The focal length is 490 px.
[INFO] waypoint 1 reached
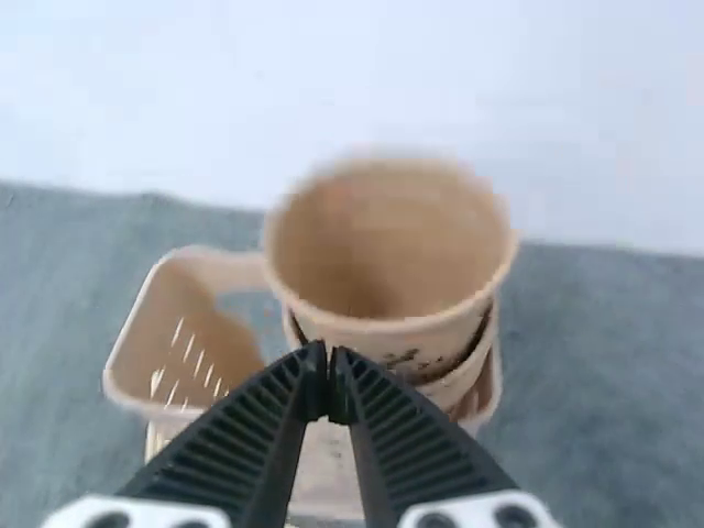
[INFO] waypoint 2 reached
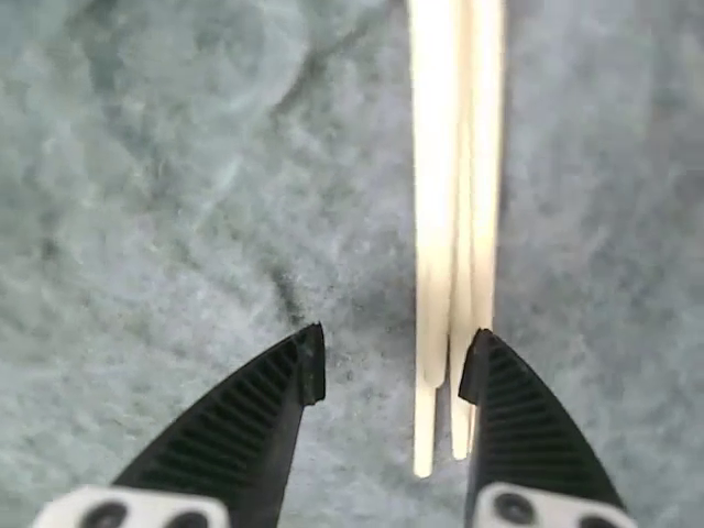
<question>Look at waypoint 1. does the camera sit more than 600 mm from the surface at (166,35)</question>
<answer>No.</answer>
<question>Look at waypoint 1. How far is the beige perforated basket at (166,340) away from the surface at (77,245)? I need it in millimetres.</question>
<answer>290</answer>
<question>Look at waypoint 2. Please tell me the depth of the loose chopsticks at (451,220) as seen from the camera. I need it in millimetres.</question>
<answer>116</answer>
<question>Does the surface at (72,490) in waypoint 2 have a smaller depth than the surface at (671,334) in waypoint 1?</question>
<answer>Yes.</answer>
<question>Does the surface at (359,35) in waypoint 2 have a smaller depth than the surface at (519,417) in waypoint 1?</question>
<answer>Yes.</answer>
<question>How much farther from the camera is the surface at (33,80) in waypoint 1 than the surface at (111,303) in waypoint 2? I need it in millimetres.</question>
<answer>305</answer>
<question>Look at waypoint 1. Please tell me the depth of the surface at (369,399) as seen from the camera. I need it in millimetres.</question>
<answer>106</answer>
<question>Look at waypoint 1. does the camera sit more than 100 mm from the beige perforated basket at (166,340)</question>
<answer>Yes.</answer>
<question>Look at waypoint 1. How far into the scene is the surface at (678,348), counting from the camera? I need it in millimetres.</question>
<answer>350</answer>
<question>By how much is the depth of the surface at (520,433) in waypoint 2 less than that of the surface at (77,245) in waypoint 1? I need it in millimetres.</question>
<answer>362</answer>
